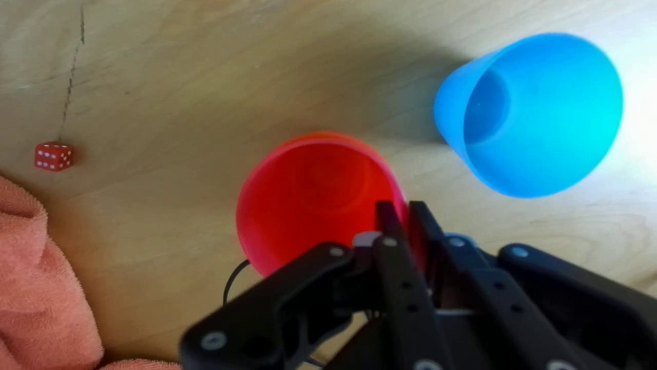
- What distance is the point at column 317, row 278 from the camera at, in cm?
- Somewhere near 10.6 cm.
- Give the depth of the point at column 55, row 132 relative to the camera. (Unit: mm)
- The camera is 257 mm from the point at column 55, row 132.
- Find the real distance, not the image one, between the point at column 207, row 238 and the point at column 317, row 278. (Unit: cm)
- Roughly 19.7 cm.
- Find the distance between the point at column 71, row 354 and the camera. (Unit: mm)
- Its depth is about 282 mm.
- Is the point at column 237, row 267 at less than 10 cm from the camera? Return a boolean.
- false
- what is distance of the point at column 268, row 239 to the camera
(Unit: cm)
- About 20.6 cm from the camera.
